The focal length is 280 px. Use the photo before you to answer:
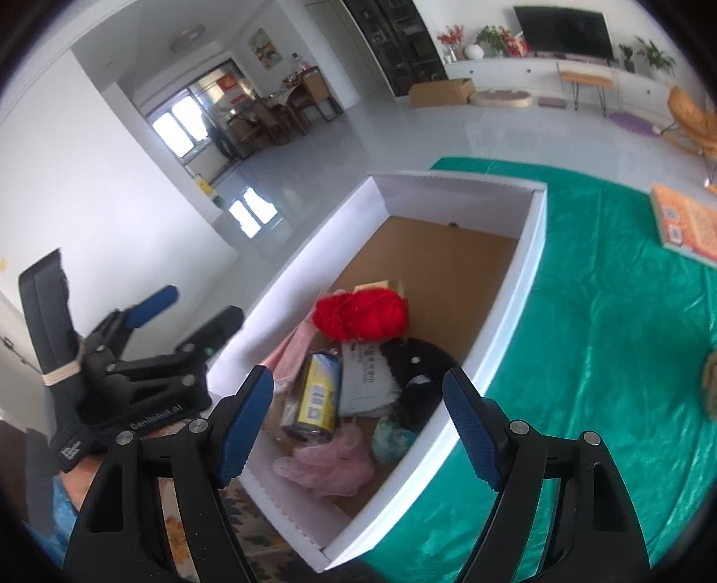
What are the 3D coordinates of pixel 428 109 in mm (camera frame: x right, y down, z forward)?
(775, -1985, 2359)

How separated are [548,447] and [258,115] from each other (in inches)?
190.97

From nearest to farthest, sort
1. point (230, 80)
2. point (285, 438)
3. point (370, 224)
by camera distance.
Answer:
point (285, 438) < point (370, 224) < point (230, 80)

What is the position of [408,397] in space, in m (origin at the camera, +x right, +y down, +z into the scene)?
(0.065, 0.120, 0.315)

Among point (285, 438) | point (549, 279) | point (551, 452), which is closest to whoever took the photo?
point (551, 452)

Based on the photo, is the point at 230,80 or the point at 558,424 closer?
the point at 558,424

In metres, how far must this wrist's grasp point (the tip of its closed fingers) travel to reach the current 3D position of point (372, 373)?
0.255

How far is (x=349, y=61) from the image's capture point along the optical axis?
307.2 centimetres

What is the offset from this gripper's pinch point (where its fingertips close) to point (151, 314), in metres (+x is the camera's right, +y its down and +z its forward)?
(-0.148, -0.025, 0.032)

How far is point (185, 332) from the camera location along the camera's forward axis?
205.5 cm

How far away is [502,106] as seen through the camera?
181.6cm

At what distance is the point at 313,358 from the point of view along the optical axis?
39.8 cm

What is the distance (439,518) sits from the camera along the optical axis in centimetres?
23.6

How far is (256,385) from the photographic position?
97 mm

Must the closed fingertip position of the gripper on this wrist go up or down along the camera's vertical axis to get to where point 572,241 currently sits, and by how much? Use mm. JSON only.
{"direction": "up", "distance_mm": 117}

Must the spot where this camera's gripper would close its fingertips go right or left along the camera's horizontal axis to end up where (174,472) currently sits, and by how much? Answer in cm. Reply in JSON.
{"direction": "left", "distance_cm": 5.0}

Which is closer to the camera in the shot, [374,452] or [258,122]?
[374,452]

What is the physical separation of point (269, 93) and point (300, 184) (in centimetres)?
314.4

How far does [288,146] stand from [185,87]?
259.6 centimetres

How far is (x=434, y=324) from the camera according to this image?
39.4 cm

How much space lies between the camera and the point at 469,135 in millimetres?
1747

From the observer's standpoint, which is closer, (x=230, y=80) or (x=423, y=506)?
(x=423, y=506)

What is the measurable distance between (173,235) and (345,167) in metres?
1.550

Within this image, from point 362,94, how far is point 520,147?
3208 mm

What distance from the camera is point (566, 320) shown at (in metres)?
0.253

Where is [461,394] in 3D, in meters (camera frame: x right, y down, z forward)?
(0.039, 0.036, 0.092)

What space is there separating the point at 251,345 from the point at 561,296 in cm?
53.2
